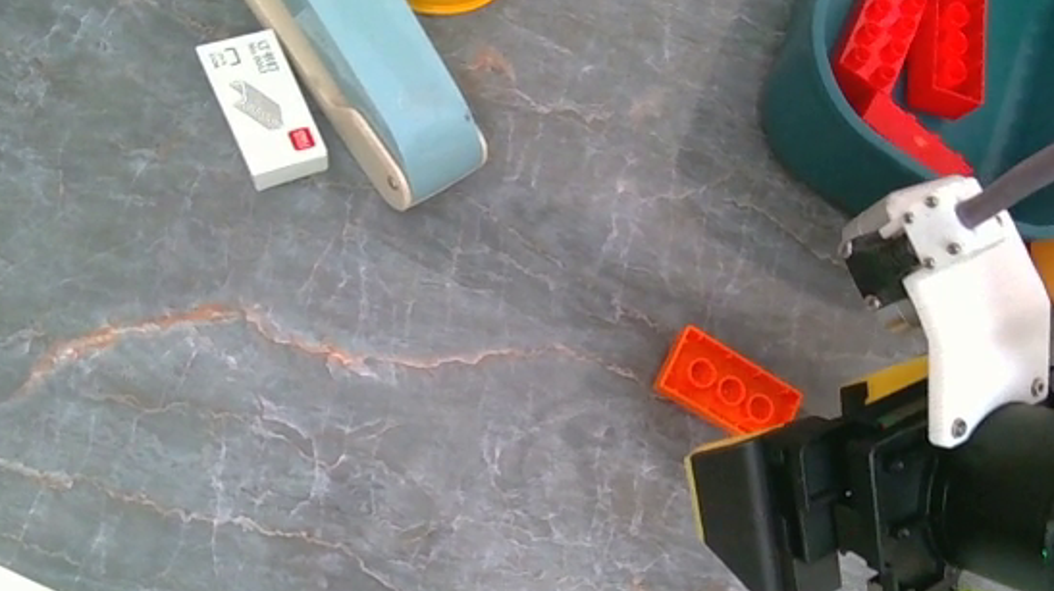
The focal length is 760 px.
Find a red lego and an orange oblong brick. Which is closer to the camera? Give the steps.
Red lego: pixel (950, 45), depth ≈ 38.6 cm
Orange oblong brick: pixel (706, 376), depth ≈ 33.6 cm
Compare the depths: 33.6 < 38.6
Answer: orange oblong brick
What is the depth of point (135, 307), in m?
0.283
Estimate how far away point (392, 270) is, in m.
0.313
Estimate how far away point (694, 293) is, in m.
0.351
